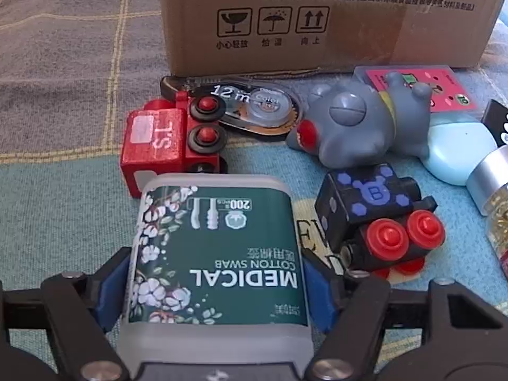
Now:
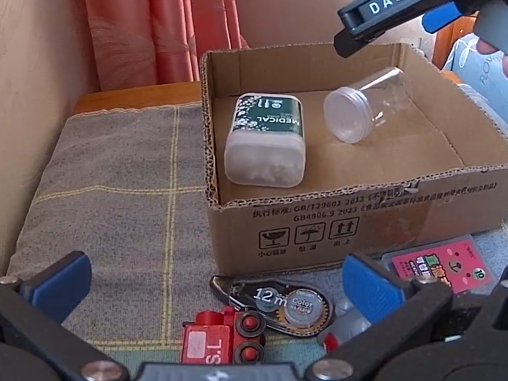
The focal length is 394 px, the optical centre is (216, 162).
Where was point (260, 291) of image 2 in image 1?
[217, 88]
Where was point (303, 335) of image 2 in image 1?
[270, 135]
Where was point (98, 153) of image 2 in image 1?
out of view
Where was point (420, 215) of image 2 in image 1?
[394, 26]
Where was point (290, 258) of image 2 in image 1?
[251, 55]
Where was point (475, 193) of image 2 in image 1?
[452, 9]
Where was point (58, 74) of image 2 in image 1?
out of view
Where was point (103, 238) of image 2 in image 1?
[44, 53]
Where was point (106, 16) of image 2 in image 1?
out of view
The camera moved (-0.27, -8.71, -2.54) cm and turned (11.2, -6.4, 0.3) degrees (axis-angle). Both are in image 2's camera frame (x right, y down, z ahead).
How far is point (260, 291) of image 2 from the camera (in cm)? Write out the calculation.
Same point in image 1: (217, 88)
Lens distortion: too large to triangulate
Depth by eye ~ 25.9 cm
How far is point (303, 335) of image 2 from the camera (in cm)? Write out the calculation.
Same point in image 1: (270, 135)
Lens distortion: too large to triangulate
Depth by eye ~ 23.6 cm
